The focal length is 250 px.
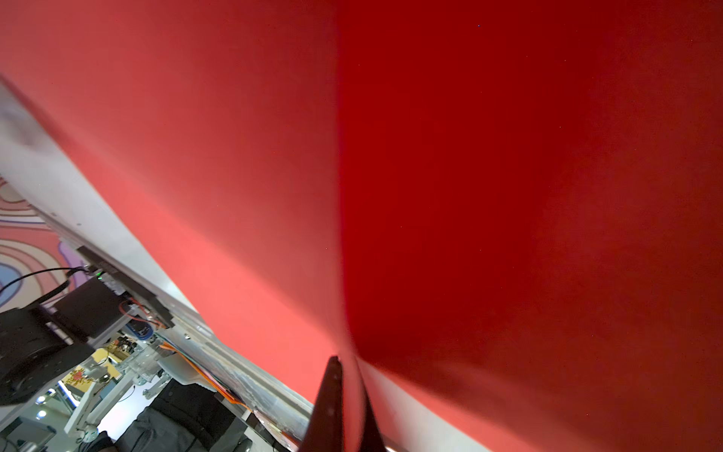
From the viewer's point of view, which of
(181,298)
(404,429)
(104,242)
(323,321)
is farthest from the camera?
(104,242)

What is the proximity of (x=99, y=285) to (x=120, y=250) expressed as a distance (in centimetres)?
15.0

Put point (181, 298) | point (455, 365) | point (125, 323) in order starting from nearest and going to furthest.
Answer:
point (455, 365)
point (181, 298)
point (125, 323)

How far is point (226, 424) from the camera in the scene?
3.766 feet

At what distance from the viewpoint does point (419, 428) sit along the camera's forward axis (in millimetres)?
123

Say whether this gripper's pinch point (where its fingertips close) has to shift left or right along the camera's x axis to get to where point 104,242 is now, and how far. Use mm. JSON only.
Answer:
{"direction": "left", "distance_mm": 269}

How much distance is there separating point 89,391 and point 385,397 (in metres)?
1.333

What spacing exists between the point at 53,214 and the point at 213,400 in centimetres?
113.1

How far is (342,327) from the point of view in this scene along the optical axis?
0.102 m

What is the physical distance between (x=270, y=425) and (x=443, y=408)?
57.5 cm

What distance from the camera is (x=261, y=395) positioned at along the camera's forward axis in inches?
13.57

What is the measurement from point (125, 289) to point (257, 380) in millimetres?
216

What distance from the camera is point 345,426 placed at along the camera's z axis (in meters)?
0.065

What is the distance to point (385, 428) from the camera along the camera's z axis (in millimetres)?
145

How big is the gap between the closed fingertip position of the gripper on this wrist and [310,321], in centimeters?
2.9

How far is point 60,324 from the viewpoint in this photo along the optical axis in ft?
1.023

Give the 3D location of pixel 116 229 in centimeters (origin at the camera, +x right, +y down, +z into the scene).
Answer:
(-19.1, 0.3, 20.7)

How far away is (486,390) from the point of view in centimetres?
7.9

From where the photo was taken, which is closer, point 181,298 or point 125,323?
point 181,298

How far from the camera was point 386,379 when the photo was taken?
0.355 feet

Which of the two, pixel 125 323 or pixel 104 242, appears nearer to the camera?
pixel 104 242

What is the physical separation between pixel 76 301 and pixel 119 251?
0.492ft

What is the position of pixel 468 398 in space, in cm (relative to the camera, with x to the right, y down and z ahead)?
(4.0, 5.5, 8.6)

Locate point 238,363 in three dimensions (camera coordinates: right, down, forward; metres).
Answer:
(-0.123, 0.142, 0.279)

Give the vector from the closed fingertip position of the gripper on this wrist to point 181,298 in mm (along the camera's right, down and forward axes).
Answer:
(-160, 14, 144)

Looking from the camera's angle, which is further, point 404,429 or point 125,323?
point 125,323
